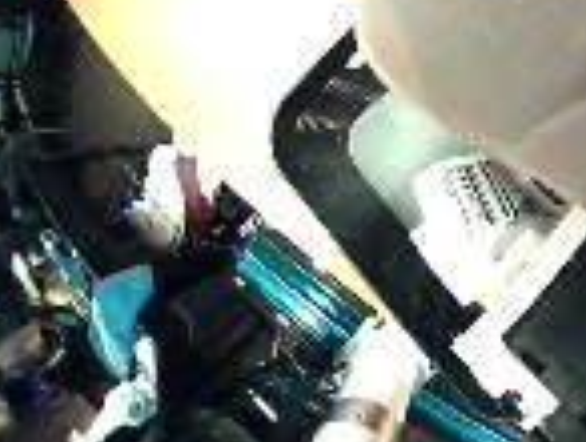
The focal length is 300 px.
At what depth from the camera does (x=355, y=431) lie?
11.61 inches

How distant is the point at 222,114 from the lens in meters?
0.460

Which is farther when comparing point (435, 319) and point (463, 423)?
point (463, 423)

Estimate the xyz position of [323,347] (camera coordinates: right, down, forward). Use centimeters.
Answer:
(4.5, 22.4, 51.1)

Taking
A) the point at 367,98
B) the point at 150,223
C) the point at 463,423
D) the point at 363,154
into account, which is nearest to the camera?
the point at 367,98

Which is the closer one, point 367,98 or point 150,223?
point 367,98

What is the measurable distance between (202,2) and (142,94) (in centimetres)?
21.5

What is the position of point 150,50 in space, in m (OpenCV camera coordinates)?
(-0.293, -0.317, 0.529)

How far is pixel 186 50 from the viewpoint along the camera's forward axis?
1.562 feet

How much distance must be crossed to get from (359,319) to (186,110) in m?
0.446

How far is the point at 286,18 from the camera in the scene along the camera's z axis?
368 millimetres

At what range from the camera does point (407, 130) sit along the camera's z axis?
31.6 centimetres

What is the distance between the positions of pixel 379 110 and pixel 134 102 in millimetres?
2118

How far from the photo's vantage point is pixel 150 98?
549 mm

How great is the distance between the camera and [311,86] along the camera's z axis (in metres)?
0.240

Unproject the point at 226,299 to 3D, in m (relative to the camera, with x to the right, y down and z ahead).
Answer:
(-0.156, 0.177, 0.697)

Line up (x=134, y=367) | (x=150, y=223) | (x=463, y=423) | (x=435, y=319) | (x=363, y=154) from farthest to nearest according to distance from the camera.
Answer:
1. (x=150, y=223)
2. (x=134, y=367)
3. (x=463, y=423)
4. (x=363, y=154)
5. (x=435, y=319)

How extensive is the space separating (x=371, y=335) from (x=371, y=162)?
271 millimetres

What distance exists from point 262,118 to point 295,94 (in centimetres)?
19.2

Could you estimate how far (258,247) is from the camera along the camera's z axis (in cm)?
53.5

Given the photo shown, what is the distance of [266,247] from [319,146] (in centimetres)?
25.1

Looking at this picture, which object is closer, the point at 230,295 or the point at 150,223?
the point at 230,295

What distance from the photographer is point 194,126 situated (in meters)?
0.497
